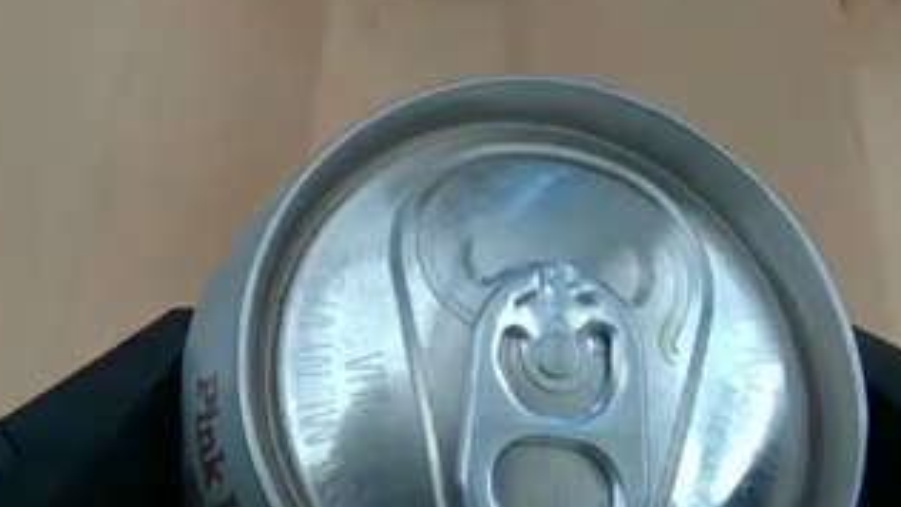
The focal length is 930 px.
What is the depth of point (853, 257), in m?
0.22
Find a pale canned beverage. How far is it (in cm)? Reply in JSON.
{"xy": [528, 417], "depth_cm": 7.6}
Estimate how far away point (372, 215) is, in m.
0.08
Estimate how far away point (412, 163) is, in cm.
8.6
